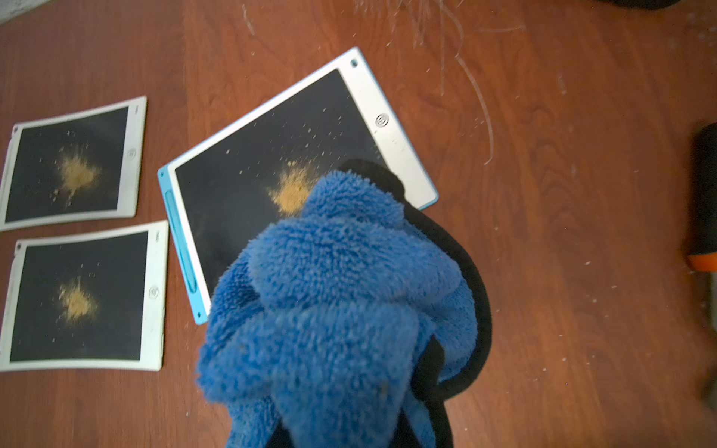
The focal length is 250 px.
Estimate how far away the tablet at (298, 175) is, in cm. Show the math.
Actual span ≈ 28.2 cm
Edge pixels: (175, 242), (399, 122)
Span in the image = √((399 - 175)² + (242 - 122)²) = 254 px
Distance from the camera = focal length · actual span / span in the image = 250 · 28.2 / 254 = 27.8 cm
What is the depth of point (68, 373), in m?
0.287
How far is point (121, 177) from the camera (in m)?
0.320
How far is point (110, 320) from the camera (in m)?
0.288
